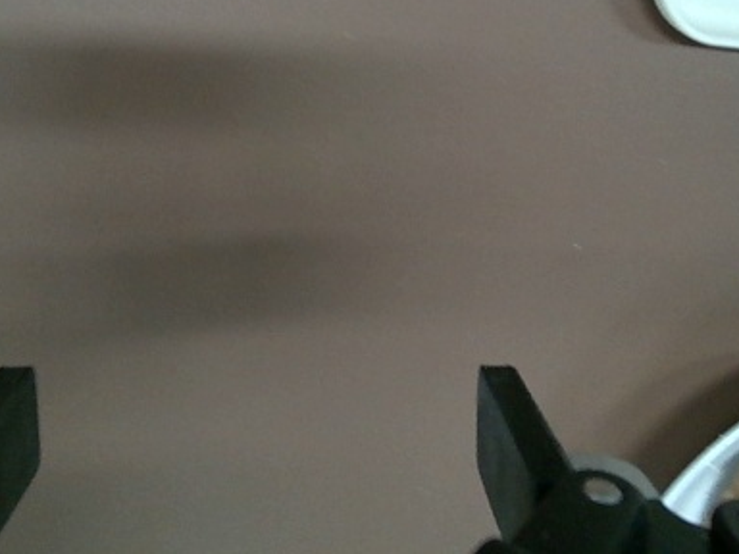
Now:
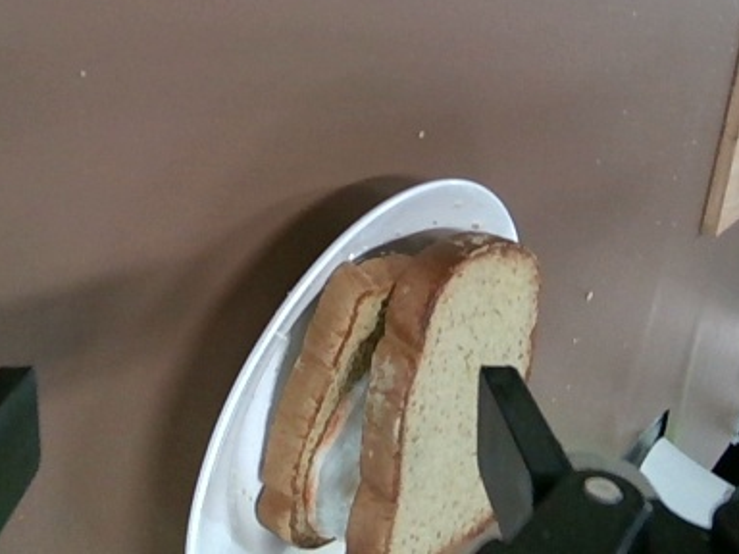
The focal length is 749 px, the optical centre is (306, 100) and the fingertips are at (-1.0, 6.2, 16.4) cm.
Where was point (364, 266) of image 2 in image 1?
out of view
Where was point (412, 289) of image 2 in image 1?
out of view
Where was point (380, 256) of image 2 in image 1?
out of view
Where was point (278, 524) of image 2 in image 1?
out of view
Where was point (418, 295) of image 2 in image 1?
out of view
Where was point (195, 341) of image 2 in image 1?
[638, 447]
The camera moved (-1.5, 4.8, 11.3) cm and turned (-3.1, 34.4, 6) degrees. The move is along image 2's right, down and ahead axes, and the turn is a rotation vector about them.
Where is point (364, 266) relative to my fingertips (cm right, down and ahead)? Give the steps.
Match in image 1: out of view, so can't triangulate
Estimated depth ~ 28.9 cm
Right of the camera = (x - centre x) * depth / focal length = (364 - 306) * 28.9 / 749 = 2.2 cm
Down from the camera = (y - centre y) * depth / focal length = (266 - 100) * 28.9 / 749 = 6.4 cm
From the fingertips = (right, down, depth) - fingertips = (2.2, 6.4, 28.9) - (-1.0, 6.2, 16.4) = (3.2, 0.2, 12.5) cm
Would closing now pinch that exact spot? no
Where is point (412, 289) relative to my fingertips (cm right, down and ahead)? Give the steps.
Match in image 1: out of view, so can't triangulate
Estimated depth ~ 28.4 cm
Right of the camera = (x - centre x) * depth / focal length = (412 - 306) * 28.4 / 749 = 4.0 cm
Down from the camera = (y - centre y) * depth / focal length = (289 - 100) * 28.4 / 749 = 7.2 cm
From the fingertips = (right, down, depth) - fingertips = (4.0, 7.2, 28.4) - (-1.0, 6.2, 16.4) = (5.0, 1.0, 12.0) cm
Would closing now pinch that exact spot? no
